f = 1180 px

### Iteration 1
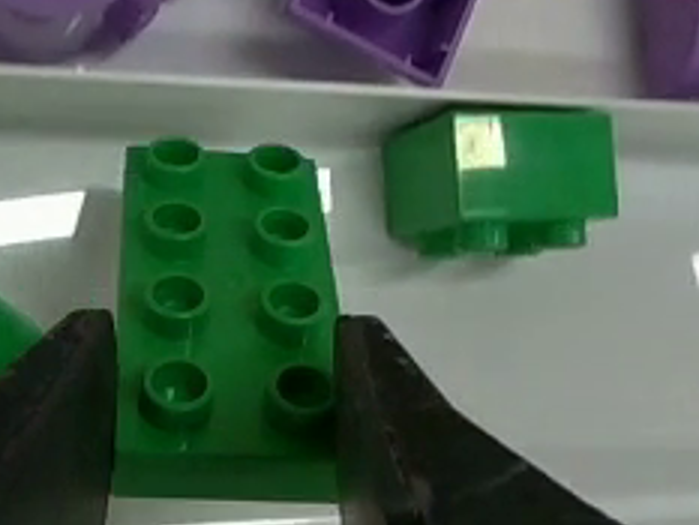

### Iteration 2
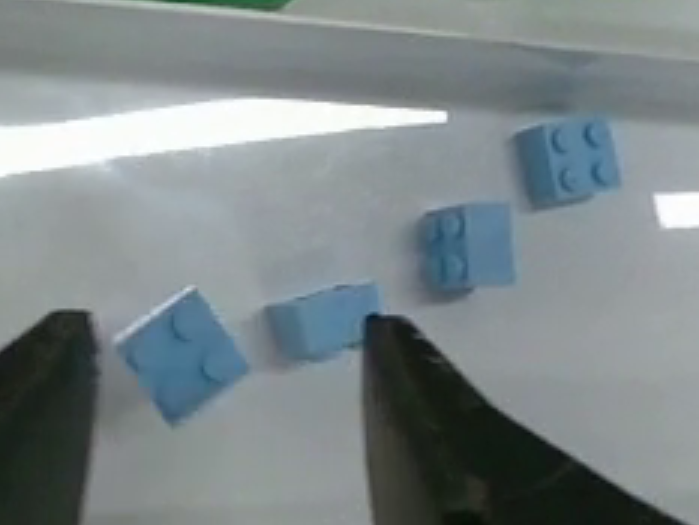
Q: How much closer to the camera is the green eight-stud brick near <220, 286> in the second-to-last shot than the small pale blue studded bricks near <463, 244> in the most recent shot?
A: 0.062 m.
